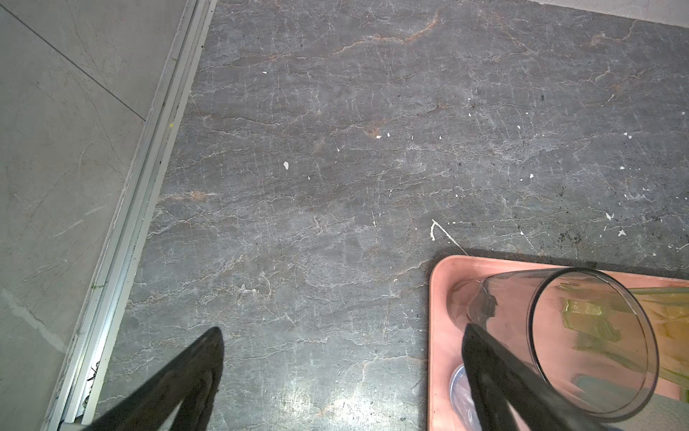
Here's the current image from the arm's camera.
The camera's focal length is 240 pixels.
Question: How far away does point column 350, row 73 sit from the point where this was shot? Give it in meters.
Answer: 0.352

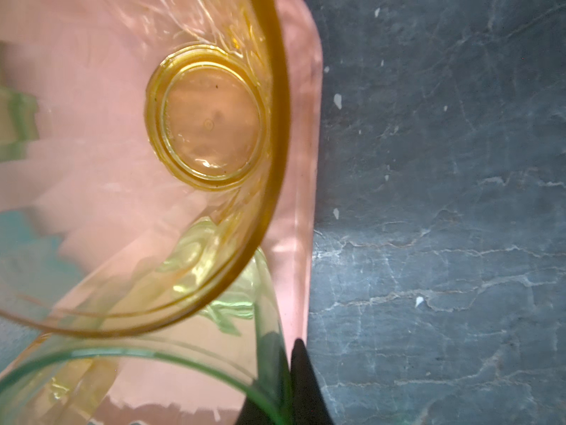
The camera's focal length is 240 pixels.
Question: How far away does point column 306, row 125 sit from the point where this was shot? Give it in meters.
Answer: 0.119

